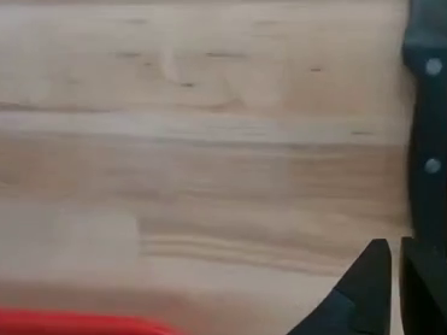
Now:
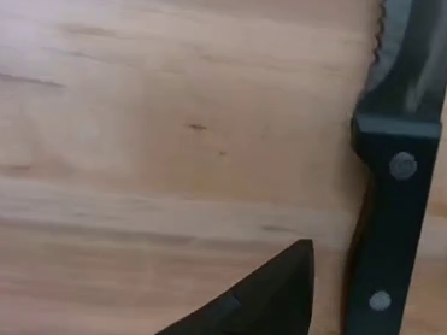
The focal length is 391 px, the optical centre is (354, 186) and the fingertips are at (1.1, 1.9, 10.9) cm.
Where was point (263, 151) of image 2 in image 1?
[352, 80]
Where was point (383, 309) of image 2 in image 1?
[435, 171]
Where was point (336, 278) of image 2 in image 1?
[402, 168]
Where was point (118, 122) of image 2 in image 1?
[274, 72]
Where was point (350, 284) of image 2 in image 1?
[411, 165]
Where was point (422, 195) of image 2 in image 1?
out of view
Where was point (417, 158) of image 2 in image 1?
[441, 60]
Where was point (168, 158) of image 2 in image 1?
[300, 92]
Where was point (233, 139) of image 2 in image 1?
[336, 75]
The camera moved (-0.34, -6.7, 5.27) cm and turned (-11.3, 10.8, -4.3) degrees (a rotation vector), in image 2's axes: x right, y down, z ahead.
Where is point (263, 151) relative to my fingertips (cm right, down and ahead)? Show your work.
Same point in image 1: (352, 80)
Lens distortion: small
Without the rotation = (352, 80) rotated by (11.3, -10.8, 4.3) degrees = (286, -14)
Shift in y = -14 - 151 = -165 px
Pixels from centre = -14 - 186 = -200 px
Depth = (focal length · move down - pixels from centre · move ahead) / shift = (391 · (-6.7) - (-200) · 5.27) / (-165) = (-2619.7 - (-1054)) / (-165) = -1565.7 / (-165) = 9.5 cm
Right of the camera = (x - centre x) · depth / focal length = (263 - 354) · 9.5 / 391 = -2.2 cm
Down from the camera = (y - centre y) · depth / focal length = (151 - 186) · 9.5 / 391 = -0.9 cm
From the fingertips = (right, down, depth) - fingertips = (-2.2, -0.9, 9.5) - (1.1, 1.9, 10.9) = (-3.3, -2.8, -1.4) cm
Would the fingertips close on that exact spot? no
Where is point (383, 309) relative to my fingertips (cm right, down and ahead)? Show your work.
Same point in image 1: (435, 171)
Lens distortion: small
Without the rotation = (435, 171) rotated by (11.3, -10.8, 4.3) degrees = (365, 97)
Shift in y = 97 - 309 = -212 px
Pixels from centre = 97 - 186 = -89 px
Depth = (focal length · move down - pixels from centre · move ahead) / shift = (391 · (-6.7) - (-89) · 5.27) / (-212) = (-2619.7 - (-469.03)) / (-212) = -2150.67 / (-212) = 10.1 cm
Right of the camera = (x - centre x) · depth / focal length = (383 - 354) · 10.1 / 391 = 0.7 cm
Down from the camera = (y - centre y) · depth / focal length = (309 - 186) · 10.1 / 391 = 3.2 cm
From the fingertips = (right, down, depth) - fingertips = (0.7, 3.2, 10.1) - (1.1, 1.9, 10.9) = (-0.4, 1.3, -0.8) cm
Would the fingertips close on that exact spot? yes
